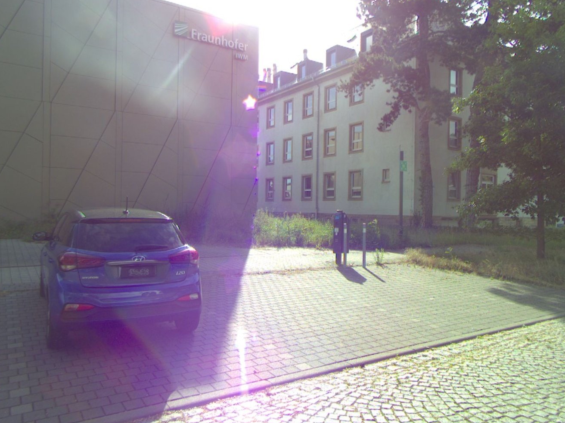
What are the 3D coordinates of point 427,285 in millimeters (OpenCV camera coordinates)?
(2904, 1436, 8799)

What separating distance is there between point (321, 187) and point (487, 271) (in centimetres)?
2489

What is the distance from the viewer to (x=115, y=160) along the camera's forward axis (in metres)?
17.3

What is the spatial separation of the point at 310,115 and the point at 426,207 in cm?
1560

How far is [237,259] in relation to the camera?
10815 millimetres

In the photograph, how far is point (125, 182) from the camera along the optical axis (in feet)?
57.7

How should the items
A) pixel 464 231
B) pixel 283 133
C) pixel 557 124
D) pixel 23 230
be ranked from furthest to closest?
pixel 283 133 → pixel 464 231 → pixel 23 230 → pixel 557 124

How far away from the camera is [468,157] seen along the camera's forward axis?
13.0 metres

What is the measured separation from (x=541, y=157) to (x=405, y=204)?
56.1 feet

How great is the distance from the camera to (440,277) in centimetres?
976

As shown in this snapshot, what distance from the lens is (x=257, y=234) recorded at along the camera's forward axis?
15.3 meters

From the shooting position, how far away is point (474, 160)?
12.7 metres

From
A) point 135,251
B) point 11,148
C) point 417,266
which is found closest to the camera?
point 135,251

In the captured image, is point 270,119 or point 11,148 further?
point 270,119

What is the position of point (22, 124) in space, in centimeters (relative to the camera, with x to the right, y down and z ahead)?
(-978, -315, 1530)

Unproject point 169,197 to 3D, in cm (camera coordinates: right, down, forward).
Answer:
(-504, -58, 1869)

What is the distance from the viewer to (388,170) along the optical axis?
29507 millimetres

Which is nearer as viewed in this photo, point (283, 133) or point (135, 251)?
point (135, 251)

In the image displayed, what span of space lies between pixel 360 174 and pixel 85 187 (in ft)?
66.7

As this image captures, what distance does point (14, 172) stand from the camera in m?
15.2

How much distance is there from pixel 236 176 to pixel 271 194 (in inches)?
818

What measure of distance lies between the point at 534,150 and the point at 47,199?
16210 mm

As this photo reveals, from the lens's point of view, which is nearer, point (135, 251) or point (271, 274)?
point (135, 251)
